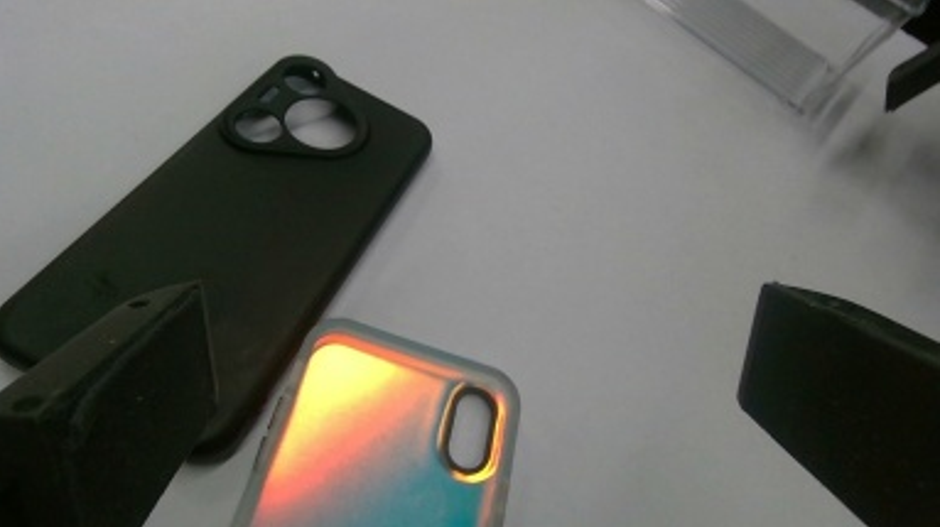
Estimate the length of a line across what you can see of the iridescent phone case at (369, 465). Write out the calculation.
Actual size ≈ 7.9 cm
Opposite edges: (261, 449), (508, 486)
Size in pixels = sqrt((508 - 261)^2 + (486 - 449)^2) = 250 px
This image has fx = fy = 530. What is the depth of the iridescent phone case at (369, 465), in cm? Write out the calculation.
Distance from the camera = focal length * actual size / size in pixels = 530 * 7.9 / 250 = 16.7 cm
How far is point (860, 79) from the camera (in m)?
0.391
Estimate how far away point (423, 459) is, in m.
0.170
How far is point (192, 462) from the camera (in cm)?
15.1
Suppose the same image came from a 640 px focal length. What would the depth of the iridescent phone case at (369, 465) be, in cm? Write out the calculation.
Distance from the camera = focal length * actual size / size in pixels = 640 * 7.9 / 250 = 20.2 cm
